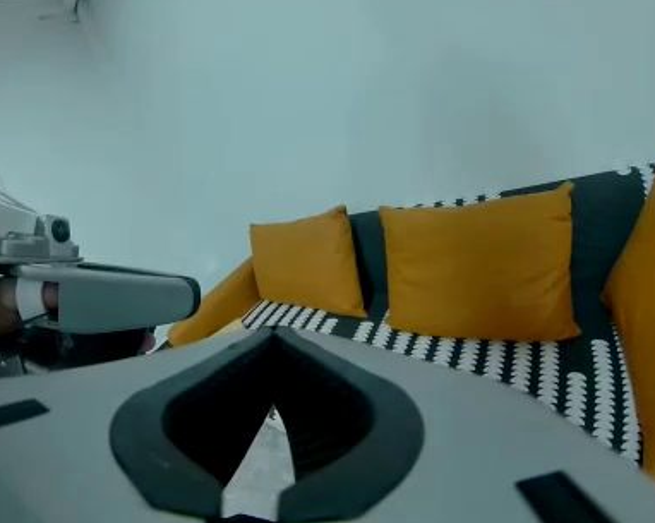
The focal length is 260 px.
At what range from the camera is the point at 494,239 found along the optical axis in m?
0.608

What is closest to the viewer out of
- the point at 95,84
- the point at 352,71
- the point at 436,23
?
the point at 436,23

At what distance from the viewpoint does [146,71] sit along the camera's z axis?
100.4cm

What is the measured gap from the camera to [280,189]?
109.5 cm

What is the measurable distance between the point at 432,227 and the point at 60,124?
207.7 cm

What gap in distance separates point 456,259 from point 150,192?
70.38 inches

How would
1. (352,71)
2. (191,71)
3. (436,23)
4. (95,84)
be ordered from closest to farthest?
(436,23) → (352,71) → (191,71) → (95,84)

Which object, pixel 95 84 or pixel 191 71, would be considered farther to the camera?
pixel 95 84

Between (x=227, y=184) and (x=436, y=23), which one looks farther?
(x=227, y=184)

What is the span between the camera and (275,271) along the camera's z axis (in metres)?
1.067

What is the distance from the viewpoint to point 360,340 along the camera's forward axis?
0.863 meters

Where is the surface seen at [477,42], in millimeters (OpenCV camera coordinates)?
(434, -540, 506)

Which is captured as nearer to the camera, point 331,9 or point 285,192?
point 331,9

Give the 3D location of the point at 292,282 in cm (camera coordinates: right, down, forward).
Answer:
(-13.6, 8.3, 103.2)

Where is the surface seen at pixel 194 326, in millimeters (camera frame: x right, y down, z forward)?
(-556, 303, 1037)

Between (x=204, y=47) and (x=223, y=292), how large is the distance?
1.148m

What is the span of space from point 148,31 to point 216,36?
60.3 cm

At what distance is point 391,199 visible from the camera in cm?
90.8

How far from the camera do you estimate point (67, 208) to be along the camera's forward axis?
1.059 metres

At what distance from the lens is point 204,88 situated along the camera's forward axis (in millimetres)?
933

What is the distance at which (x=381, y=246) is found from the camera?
3.091ft

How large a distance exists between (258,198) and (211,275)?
0.861 meters

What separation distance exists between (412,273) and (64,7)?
2.745 metres
